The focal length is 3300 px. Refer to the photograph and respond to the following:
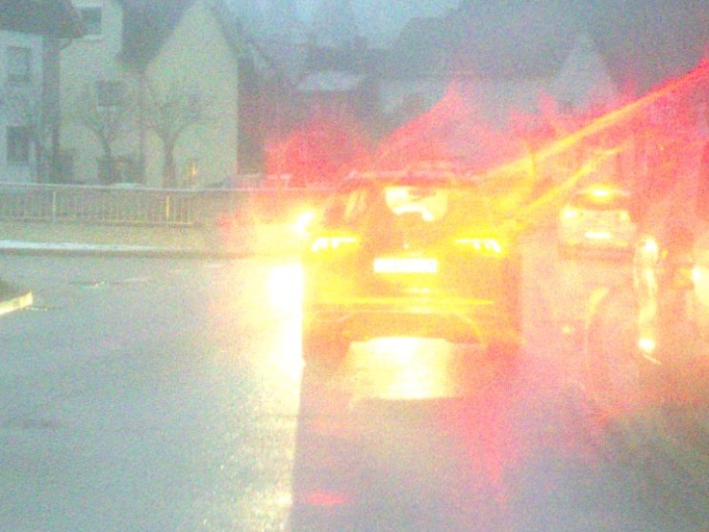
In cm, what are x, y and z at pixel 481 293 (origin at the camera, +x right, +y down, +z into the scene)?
(102, 22, 2656)

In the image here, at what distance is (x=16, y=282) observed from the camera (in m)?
38.3

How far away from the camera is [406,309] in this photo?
26620 mm

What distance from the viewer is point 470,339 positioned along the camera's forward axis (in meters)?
26.5

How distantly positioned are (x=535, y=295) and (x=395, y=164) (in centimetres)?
154

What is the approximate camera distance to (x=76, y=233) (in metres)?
56.9

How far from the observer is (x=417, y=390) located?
26.5 m

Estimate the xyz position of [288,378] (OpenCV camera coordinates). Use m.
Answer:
(-0.53, 0.89, 26.39)

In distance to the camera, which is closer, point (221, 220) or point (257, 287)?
point (257, 287)

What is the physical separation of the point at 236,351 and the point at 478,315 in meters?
1.97

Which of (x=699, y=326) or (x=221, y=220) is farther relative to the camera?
(x=221, y=220)

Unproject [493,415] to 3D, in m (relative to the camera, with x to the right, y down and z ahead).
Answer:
(1.13, 1.19, 26.58)

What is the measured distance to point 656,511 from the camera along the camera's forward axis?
15.1 metres

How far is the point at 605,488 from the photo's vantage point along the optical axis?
16810 millimetres

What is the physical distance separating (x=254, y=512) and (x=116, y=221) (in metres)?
42.1

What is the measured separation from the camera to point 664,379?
837 inches

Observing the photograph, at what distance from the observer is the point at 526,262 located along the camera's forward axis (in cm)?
2663

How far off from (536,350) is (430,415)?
3.29 feet

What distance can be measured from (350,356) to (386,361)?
1.01ft

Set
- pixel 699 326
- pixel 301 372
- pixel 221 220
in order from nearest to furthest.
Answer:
pixel 699 326 → pixel 301 372 → pixel 221 220

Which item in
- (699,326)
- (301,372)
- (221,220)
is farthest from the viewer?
(221,220)

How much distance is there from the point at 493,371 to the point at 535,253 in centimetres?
100
